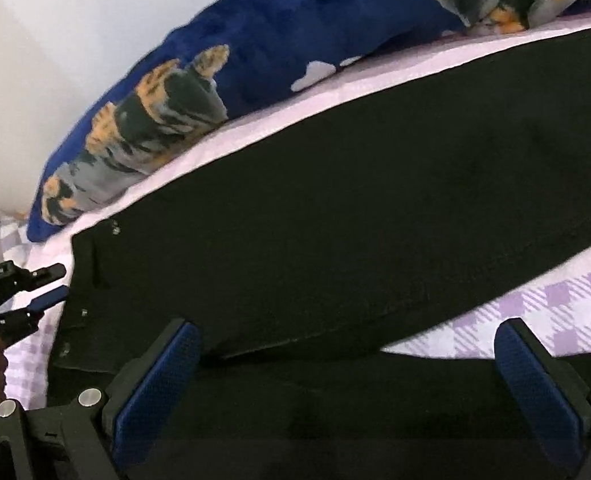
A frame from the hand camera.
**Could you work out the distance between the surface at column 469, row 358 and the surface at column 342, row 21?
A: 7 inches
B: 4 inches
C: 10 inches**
C

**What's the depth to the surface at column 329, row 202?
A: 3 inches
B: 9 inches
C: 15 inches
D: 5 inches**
B

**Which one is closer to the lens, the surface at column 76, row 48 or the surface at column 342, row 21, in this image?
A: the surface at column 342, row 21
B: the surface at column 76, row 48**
A

